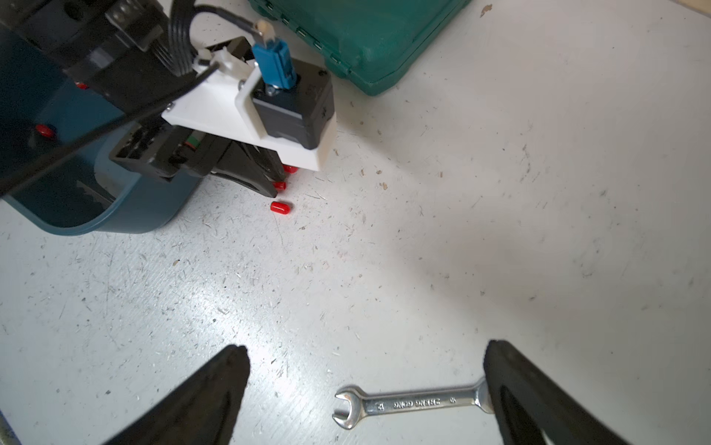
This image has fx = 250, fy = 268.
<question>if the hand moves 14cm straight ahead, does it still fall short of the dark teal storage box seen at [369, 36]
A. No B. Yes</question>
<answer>B.</answer>
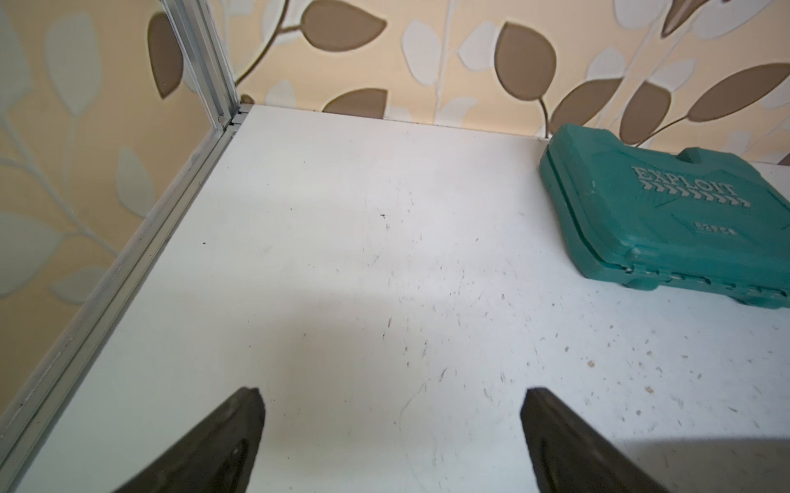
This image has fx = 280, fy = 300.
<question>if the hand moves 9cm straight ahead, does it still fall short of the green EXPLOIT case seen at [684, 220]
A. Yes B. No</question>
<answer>A.</answer>
